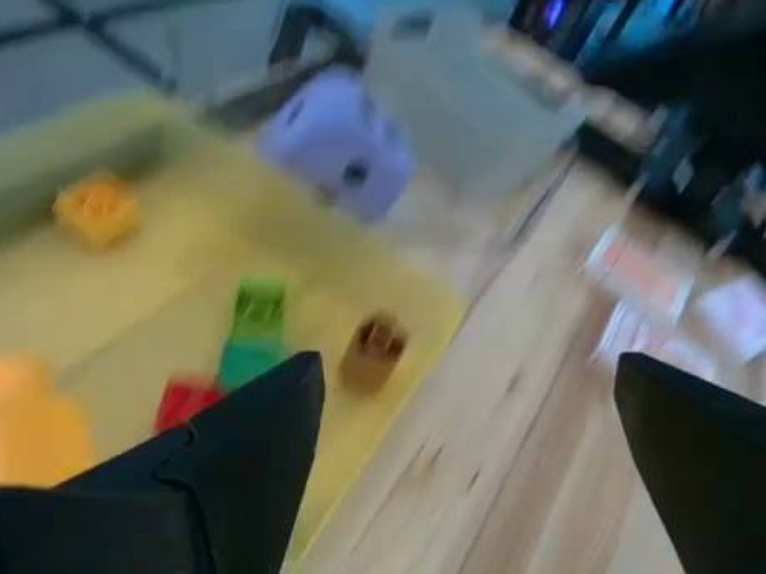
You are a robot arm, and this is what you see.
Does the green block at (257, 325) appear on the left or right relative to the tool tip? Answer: Left
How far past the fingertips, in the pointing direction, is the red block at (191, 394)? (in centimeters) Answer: 13.8 cm
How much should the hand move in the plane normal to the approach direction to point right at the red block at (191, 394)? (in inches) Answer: 5.2 in left / 3.6 in down
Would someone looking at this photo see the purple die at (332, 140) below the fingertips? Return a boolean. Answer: False
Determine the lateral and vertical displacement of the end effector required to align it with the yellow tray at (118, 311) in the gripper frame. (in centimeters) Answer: 19.3 cm left / 6.8 cm down
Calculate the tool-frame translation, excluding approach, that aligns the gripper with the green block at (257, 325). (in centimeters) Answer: 11.2 cm left / 7.7 cm down
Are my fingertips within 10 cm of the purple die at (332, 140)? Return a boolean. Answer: False
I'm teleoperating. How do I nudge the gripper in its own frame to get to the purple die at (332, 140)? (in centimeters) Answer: 7.1 cm left / 2.3 cm up / 24.5 cm forward
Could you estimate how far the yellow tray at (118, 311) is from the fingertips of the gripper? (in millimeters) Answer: 279 mm
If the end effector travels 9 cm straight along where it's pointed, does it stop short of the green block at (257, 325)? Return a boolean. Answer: True
